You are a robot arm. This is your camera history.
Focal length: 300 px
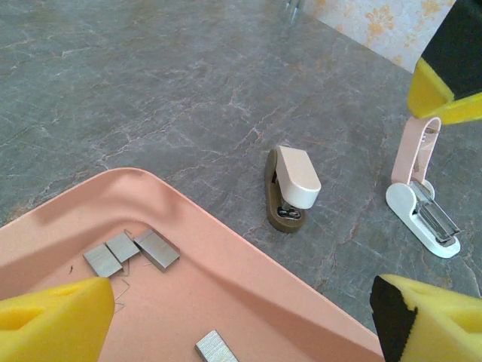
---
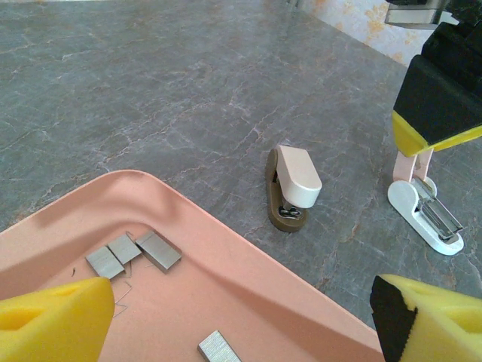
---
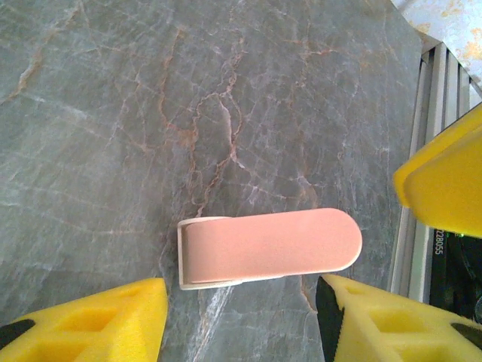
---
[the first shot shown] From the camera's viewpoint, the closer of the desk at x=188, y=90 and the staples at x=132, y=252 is the staples.
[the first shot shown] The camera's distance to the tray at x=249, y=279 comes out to 15 cm.
